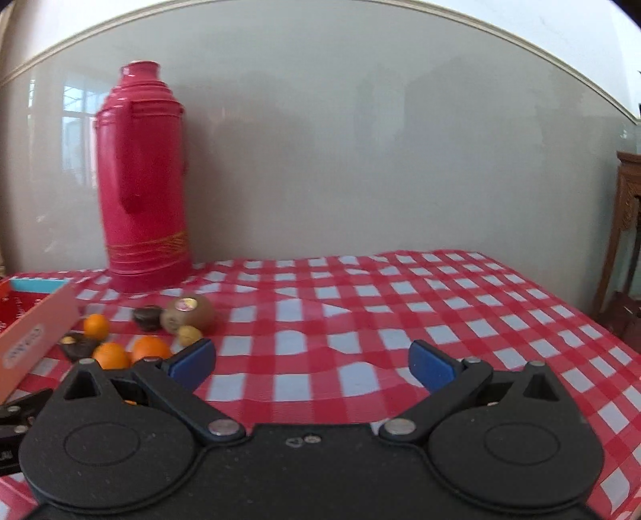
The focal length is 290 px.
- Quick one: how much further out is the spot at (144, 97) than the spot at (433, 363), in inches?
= 8.2
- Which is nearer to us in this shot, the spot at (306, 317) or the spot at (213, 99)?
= spot at (306, 317)
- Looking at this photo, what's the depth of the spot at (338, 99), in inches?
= 18.7
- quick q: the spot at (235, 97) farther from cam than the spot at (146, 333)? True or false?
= true
